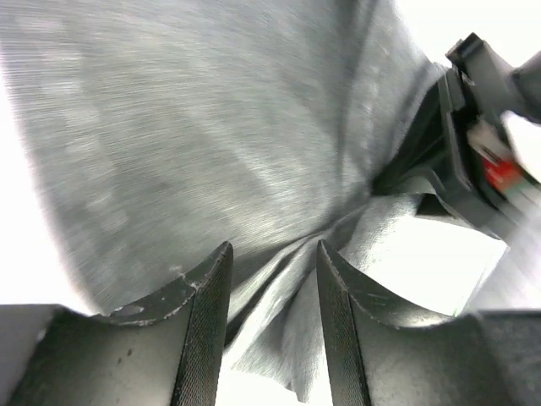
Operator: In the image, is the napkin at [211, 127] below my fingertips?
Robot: No.
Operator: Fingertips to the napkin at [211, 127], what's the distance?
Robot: Something like 68 millimeters.
